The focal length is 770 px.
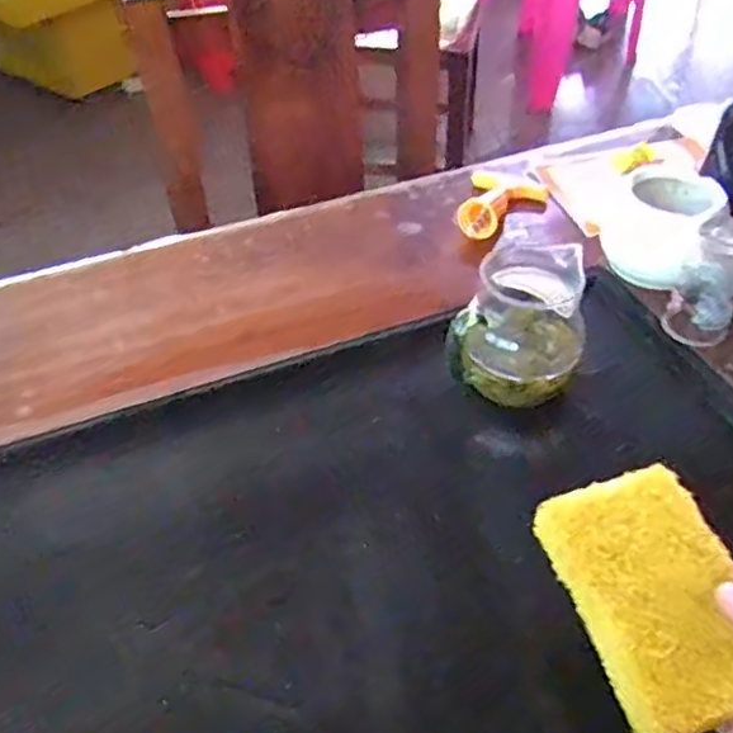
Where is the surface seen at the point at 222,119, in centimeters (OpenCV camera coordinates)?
(-20.5, -35.1, 109.6)

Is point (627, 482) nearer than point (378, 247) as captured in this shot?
Yes

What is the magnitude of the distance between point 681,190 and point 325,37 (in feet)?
2.03

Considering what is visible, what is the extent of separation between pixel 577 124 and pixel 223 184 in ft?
6.13

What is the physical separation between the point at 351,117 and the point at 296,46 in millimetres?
133

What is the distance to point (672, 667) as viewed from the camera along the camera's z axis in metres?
0.35

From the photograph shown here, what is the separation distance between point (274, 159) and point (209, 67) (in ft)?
0.61

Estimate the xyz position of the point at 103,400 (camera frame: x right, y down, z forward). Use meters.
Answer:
(-0.197, 0.025, 0.578)

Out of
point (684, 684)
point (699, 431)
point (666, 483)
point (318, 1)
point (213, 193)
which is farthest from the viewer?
point (213, 193)

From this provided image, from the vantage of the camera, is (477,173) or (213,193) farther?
(213,193)

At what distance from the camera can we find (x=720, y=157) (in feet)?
2.14

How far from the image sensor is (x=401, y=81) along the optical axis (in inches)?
47.04

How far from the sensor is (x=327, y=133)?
3.835 feet

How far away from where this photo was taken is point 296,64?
1099 mm

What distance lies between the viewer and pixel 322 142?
46.50 inches

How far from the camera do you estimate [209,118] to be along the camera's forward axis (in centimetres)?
110.0

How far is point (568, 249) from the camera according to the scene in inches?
21.92

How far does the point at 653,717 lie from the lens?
1.116ft

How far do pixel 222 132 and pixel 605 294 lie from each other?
0.66 metres

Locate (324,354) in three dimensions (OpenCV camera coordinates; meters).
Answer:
(-0.031, -0.009, 0.564)

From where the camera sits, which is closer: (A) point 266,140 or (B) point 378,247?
(B) point 378,247

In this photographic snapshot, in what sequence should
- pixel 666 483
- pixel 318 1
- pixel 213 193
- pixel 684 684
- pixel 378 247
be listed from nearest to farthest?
1. pixel 684 684
2. pixel 666 483
3. pixel 378 247
4. pixel 318 1
5. pixel 213 193

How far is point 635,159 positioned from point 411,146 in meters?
0.54
